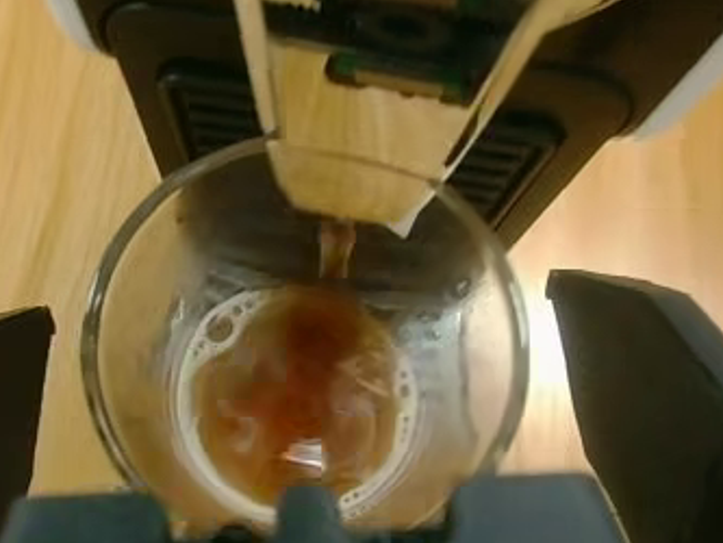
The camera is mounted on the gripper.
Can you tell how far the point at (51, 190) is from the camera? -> 22.2 cm
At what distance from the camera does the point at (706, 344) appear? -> 8.7 cm
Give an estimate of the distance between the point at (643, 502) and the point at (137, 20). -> 10.2 cm
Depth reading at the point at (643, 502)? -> 9.1 cm
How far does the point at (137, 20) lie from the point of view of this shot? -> 10.0 cm
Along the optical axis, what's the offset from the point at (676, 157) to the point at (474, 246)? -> -14.6 cm
